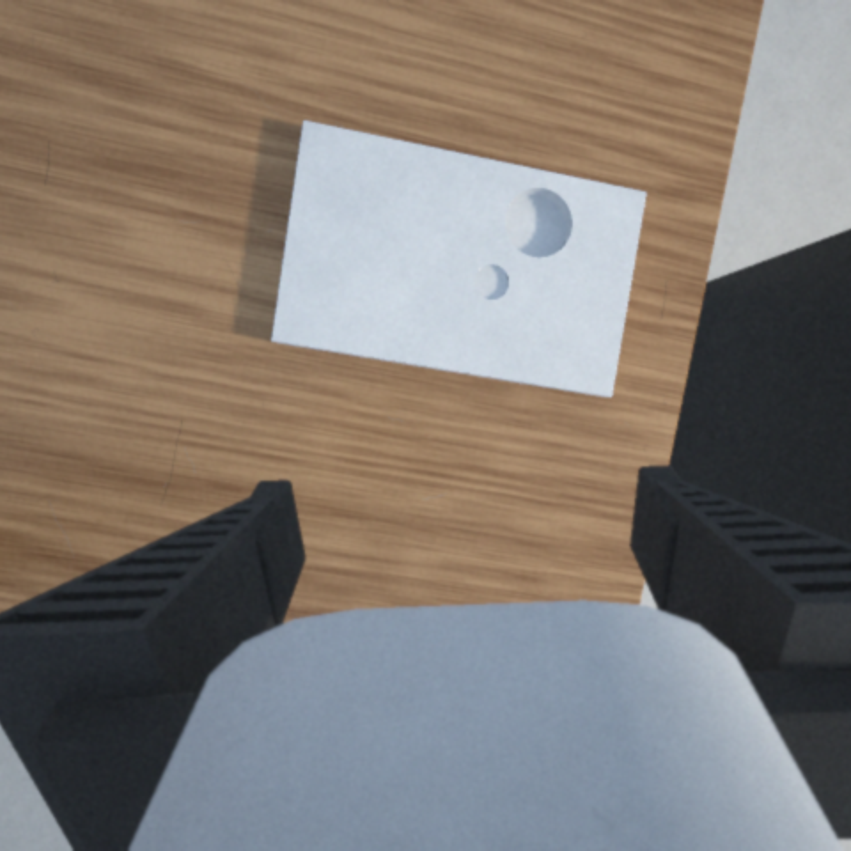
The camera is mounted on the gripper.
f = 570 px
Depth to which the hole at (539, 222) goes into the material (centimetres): 1.4
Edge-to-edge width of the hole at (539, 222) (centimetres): 4.3
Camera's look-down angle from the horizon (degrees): 86
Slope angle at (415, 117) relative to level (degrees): 0
